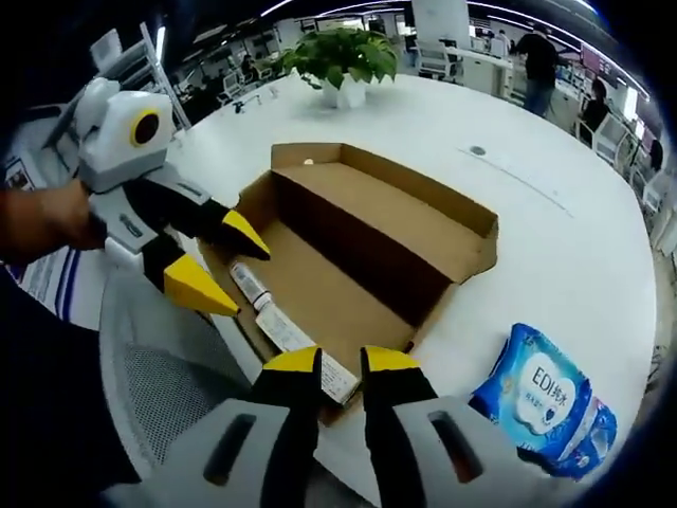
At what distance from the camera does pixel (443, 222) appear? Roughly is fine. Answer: That's 27 cm.
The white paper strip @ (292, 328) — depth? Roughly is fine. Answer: That's 20 cm.
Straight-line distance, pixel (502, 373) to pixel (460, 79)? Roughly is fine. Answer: Estimated: 346 cm.
